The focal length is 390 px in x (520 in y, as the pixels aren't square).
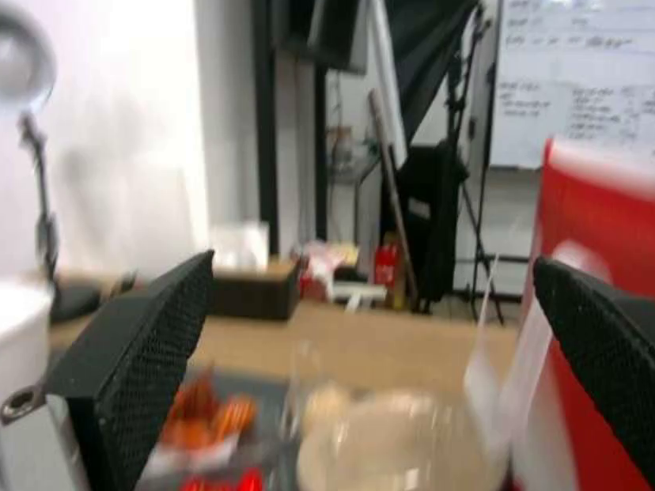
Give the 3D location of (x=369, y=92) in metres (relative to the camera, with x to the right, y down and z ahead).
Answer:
(0.295, -0.790, 2.625)

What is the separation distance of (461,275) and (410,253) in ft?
1.230

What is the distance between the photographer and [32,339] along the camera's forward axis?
572mm

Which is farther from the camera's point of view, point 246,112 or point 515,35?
point 515,35

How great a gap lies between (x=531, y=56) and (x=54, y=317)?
2.436 metres

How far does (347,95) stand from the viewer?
266.8 cm

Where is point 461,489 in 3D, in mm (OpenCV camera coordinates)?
(130, 176, 362)

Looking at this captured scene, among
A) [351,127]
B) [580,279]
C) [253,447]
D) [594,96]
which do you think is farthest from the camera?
[351,127]

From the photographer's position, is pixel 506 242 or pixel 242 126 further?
pixel 506 242

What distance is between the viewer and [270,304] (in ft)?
2.457

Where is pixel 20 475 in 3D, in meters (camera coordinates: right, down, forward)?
(-0.050, 0.028, 0.063)

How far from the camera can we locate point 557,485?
268 millimetres

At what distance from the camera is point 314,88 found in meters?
1.348

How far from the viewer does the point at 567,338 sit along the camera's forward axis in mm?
100

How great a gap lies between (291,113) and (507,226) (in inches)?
79.00

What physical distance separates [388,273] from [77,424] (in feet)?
8.580

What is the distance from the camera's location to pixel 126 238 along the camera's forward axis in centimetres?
92.2

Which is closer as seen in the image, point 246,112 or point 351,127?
point 246,112

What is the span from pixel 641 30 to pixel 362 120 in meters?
1.627

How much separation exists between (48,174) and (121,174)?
21.0 centimetres

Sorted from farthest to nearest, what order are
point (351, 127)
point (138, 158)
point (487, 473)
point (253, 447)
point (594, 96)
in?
point (351, 127) → point (594, 96) → point (138, 158) → point (253, 447) → point (487, 473)

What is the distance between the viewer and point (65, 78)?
0.874 metres

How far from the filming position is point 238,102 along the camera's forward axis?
3.108 feet
